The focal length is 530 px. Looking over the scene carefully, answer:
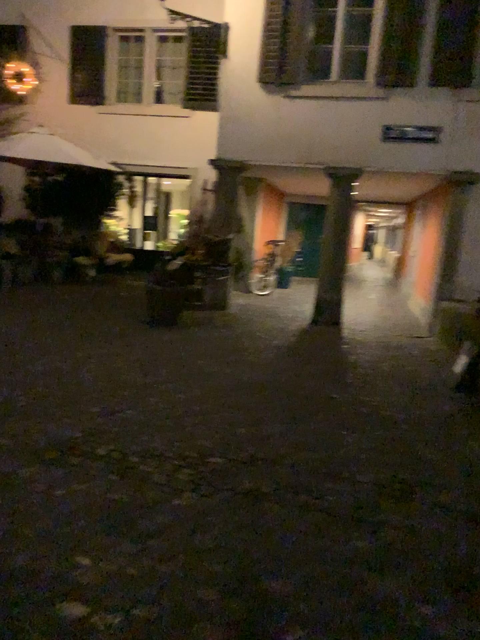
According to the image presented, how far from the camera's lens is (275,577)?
2.04 m

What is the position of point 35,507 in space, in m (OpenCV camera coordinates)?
(-0.89, 0.85, 2.31)

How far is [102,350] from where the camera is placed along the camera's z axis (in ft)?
16.4

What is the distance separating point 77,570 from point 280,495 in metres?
1.10

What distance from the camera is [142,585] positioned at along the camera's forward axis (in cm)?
191

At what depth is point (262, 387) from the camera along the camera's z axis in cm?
448

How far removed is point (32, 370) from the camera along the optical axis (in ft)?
13.7

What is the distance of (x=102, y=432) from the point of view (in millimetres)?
3182

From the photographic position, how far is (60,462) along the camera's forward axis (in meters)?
2.74

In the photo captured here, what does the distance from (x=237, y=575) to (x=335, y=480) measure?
3.50 feet

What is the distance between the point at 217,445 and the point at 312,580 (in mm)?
1262

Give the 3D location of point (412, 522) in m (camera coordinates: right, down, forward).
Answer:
(0.85, 1.02, 2.58)

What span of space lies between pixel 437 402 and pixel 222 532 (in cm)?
291

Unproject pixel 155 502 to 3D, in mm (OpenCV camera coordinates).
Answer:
(-394, 889, 2477)

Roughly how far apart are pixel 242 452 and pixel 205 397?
949mm

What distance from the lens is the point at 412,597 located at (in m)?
2.02

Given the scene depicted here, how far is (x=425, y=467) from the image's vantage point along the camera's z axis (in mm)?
3244
